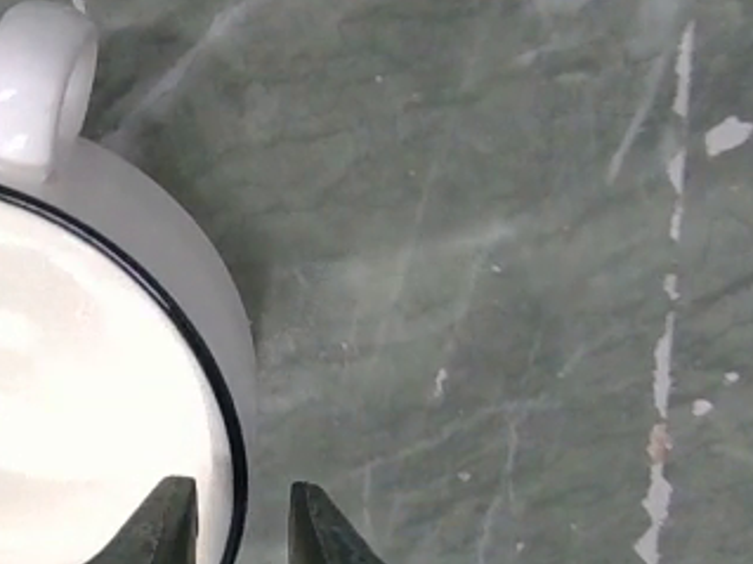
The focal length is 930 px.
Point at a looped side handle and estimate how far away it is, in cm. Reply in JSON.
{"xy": [41, 55], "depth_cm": 13.1}
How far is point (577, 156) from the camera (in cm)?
18.0
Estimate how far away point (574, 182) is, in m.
0.18
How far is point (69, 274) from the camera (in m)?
0.18
